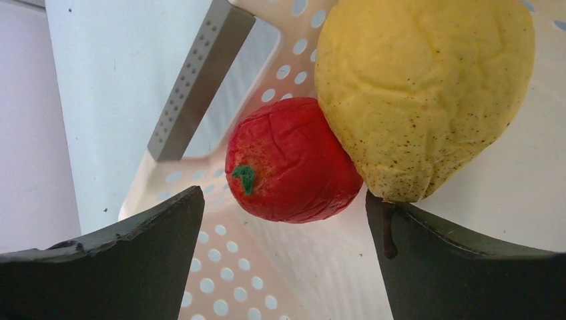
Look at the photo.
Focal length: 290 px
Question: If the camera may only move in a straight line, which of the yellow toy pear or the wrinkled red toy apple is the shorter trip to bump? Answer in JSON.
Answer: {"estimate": "the yellow toy pear"}

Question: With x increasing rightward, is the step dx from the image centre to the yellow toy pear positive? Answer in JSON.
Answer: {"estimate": "yes"}

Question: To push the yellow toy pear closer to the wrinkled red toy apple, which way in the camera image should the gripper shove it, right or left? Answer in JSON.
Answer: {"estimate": "left"}

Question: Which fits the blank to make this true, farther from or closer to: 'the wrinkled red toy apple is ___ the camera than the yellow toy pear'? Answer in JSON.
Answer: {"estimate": "farther from"}

